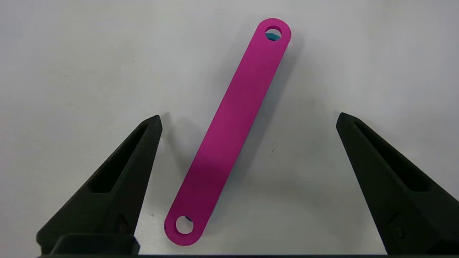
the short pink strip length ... 132 millimetres
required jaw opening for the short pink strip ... 20 millimetres
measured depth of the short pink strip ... 121 millimetres
